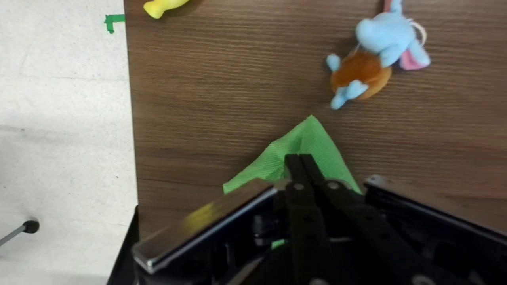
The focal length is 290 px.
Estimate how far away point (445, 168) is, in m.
0.288
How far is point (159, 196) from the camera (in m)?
0.338
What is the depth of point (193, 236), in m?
0.091
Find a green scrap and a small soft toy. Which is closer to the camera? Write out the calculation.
Green scrap: pixel (111, 18), depth ≈ 97.9 cm
Small soft toy: pixel (386, 36), depth ≈ 22.3 cm
Compare the depths: 22.3 < 97.9
Closer: small soft toy
